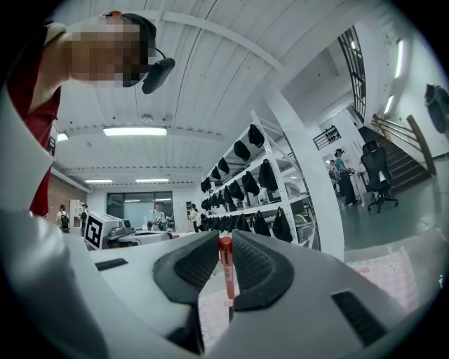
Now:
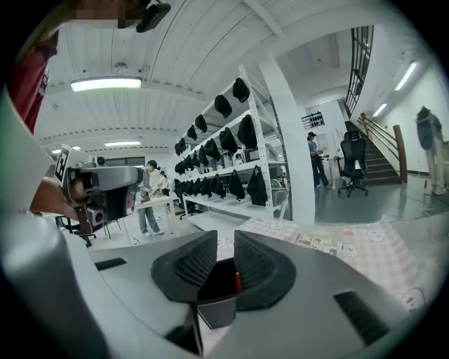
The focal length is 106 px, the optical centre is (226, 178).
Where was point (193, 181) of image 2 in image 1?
[220, 218]
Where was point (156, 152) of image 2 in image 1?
[183, 187]
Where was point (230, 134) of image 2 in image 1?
[251, 178]
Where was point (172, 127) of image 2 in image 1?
[197, 164]
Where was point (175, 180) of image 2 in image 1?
[202, 215]
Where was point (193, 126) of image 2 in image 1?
[216, 168]
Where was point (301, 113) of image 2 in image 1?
[315, 133]
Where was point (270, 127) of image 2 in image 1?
[287, 163]
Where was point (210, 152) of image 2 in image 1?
[234, 193]
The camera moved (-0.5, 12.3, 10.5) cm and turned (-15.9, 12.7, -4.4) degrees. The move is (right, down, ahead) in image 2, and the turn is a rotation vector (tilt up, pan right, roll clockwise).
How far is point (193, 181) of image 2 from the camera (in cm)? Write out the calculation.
In image 1: (220, 218)
Lens distortion: small
Corrected for the turn = (220, 218) rotated by (15.9, -12.7, 4.4) degrees = (195, 186)
Disparity in y = 186 - 181 = 5 px, too small to triangulate
Depth by eye ≈ 168.0 cm
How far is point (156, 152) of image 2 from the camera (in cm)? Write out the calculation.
In image 1: (183, 187)
Lens distortion: too large to triangulate
Depth by eye ≈ 440.5 cm
